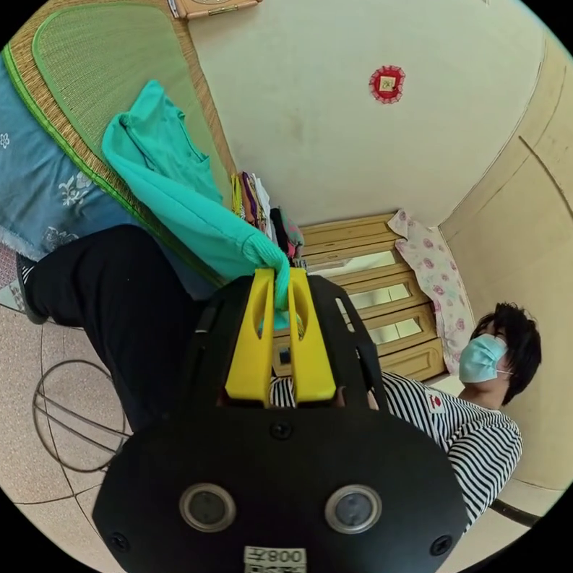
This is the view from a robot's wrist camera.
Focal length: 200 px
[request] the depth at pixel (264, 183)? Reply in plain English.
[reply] The range from the camera to pixel (264, 183) is 159.5 cm.
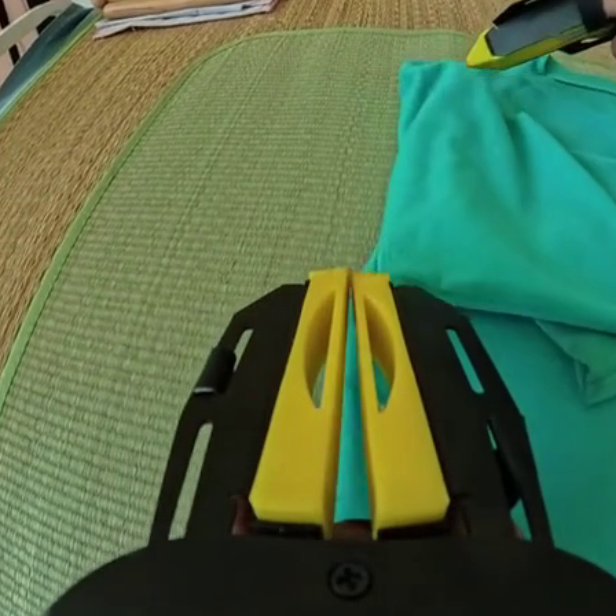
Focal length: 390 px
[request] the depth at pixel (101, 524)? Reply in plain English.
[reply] The range from the camera to pixel (101, 524) is 19.9 cm.
